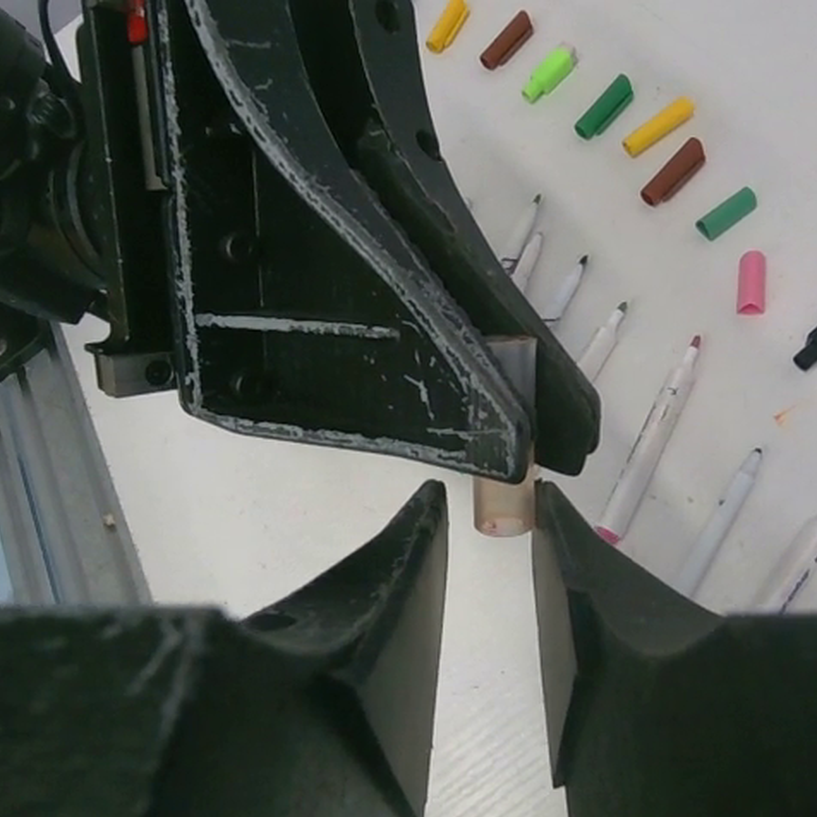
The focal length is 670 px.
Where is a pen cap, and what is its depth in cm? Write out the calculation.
Pixel: (658, 126)
Edges: (625, 150), (692, 102)
Apparent span = sqrt((692 - 625)^2 + (150 - 102)^2) = 82 px
Physical span: about 4.5 cm
Depth = focal length * physical span / apparent span = 670 * 4.5 / 82 = 36.8 cm
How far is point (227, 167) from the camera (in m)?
0.14
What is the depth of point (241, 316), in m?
0.14
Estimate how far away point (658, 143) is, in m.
0.38
